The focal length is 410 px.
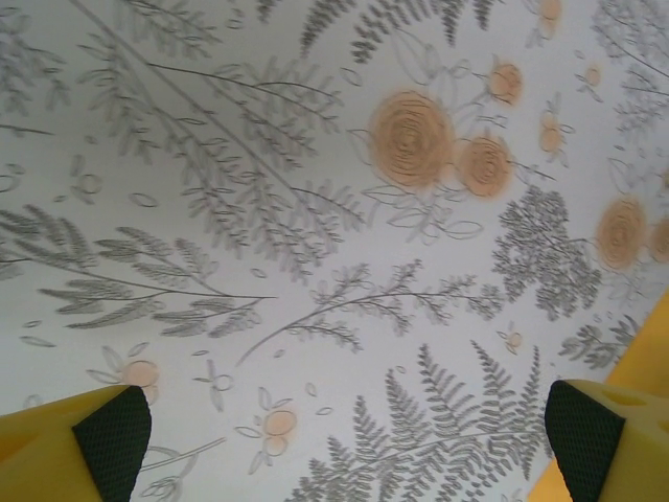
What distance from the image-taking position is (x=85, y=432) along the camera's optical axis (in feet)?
0.239

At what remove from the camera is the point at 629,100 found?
0.219 meters

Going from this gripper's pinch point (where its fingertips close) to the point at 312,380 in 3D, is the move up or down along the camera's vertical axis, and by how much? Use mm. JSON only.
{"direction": "down", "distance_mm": 19}

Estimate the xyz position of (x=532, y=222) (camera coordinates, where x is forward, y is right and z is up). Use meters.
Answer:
(0.204, 0.098, 0.015)

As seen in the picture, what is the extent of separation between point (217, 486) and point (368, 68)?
17.6cm

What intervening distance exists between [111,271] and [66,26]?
0.077m

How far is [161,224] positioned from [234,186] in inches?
1.12

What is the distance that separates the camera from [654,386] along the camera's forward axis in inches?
9.30

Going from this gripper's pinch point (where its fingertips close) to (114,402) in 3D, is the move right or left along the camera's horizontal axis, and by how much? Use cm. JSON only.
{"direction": "left", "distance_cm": 4.7}

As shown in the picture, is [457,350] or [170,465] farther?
[457,350]

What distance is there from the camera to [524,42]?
0.188 metres

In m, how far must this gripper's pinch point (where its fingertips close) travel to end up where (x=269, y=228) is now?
0.080

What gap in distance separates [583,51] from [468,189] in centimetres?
9.7

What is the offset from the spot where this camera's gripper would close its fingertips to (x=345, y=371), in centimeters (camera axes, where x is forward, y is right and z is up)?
(8.1, 0.1, -1.7)

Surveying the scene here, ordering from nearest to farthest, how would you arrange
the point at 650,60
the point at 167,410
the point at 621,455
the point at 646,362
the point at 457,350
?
the point at 621,455
the point at 167,410
the point at 457,350
the point at 650,60
the point at 646,362

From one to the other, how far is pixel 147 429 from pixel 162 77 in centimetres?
10.8

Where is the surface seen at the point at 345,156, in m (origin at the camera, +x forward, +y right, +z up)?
(0.162, 0.003, 0.038)

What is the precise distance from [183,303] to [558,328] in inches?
7.60

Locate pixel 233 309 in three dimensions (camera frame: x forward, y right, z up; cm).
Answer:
(15.4, -3.9, -2.2)

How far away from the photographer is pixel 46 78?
12.3 centimetres

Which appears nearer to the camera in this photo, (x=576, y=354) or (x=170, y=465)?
(x=170, y=465)

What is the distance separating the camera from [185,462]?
15.4 cm

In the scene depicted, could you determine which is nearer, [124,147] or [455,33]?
[124,147]

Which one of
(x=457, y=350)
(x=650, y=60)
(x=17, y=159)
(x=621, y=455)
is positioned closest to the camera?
(x=621, y=455)

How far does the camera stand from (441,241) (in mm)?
185

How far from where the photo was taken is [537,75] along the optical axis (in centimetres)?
19.4

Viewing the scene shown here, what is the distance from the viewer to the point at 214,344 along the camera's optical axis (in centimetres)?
15.3
